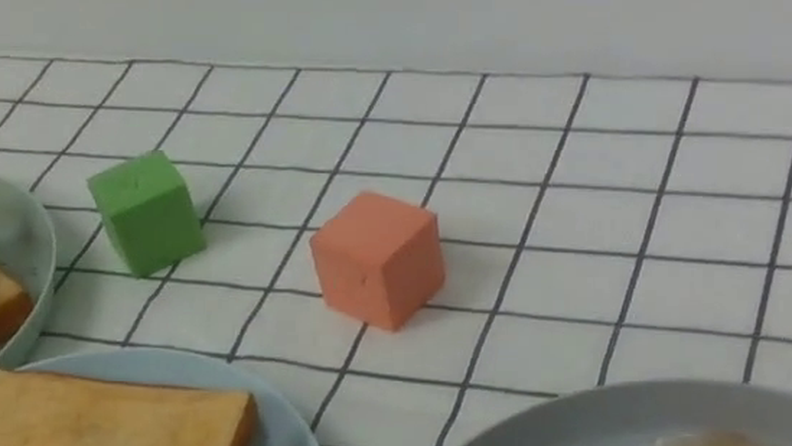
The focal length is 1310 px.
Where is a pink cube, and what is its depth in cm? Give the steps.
Position in the image: (377, 256)
Edges: (332, 307), (429, 210)
Apparent size = √((429 − 332)² + (307 − 210)²) = 137 px
True size ≈ 5.5 cm
Depth = focal length × true size ÷ apparent size = 1310 × 5.5 ÷ 137 = 52.6 cm
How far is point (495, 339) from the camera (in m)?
0.493
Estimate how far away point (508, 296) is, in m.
0.509
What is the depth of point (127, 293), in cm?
55.8
